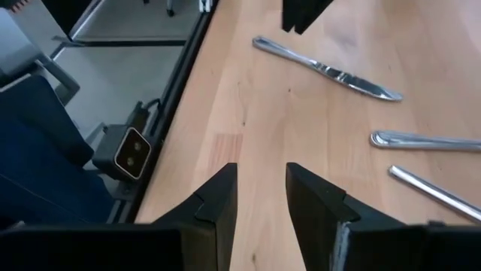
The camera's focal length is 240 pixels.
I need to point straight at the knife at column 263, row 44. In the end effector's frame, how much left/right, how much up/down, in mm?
Right by 24 mm / up by 53 mm
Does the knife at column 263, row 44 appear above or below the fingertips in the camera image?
Above
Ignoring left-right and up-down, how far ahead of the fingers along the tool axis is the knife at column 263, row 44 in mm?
Approximately 295 mm
